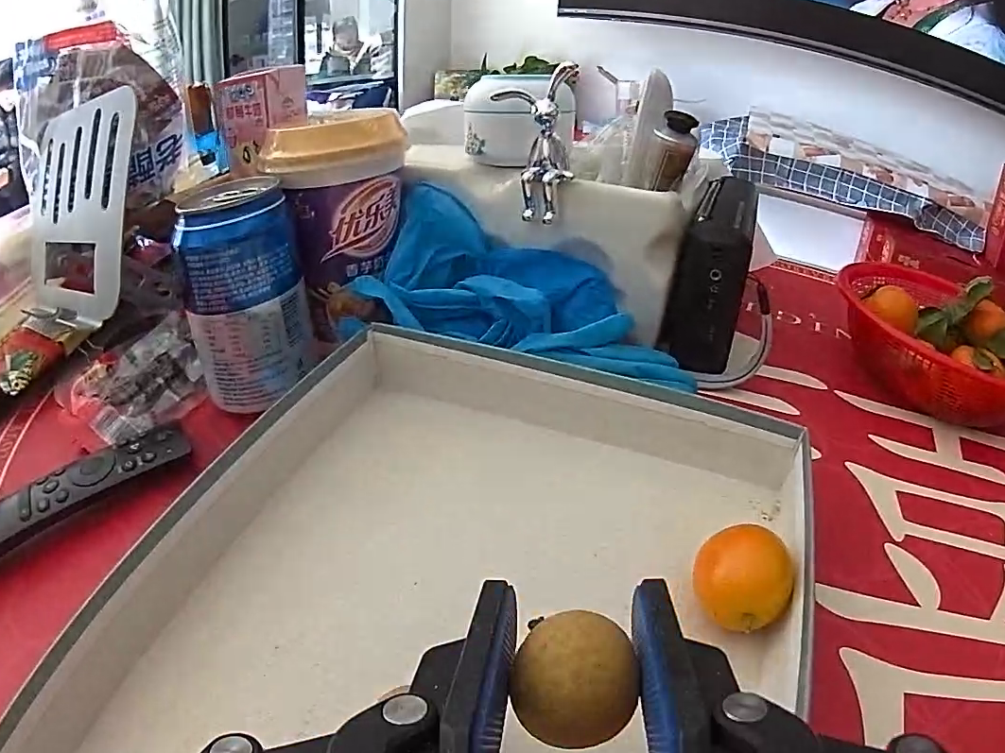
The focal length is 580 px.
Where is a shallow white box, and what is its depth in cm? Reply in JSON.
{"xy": [359, 546], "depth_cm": 20.5}
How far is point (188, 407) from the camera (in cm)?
26.7
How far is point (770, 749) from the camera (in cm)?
6.7
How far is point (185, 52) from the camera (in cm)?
147.2
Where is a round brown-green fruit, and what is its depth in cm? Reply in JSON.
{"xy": [577, 678], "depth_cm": 9.6}
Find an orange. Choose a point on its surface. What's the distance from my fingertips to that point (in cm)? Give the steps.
Where the fingertips would meet: pixel (569, 605), depth: about 13.1 cm
Orange: pixel (742, 576), depth: about 17.6 cm
Ahead = object depth - fingertip depth = 17.6 - 13.1 = 4.5 cm
Right of the fingertips: about 5.5 cm
Down from the fingertips: about 0.4 cm
Total distance = sqrt(ahead^2 + right^2 + down^2) = sqrt(4.5^2 + 5.5^2 + 0.4^2) = 7.1 cm
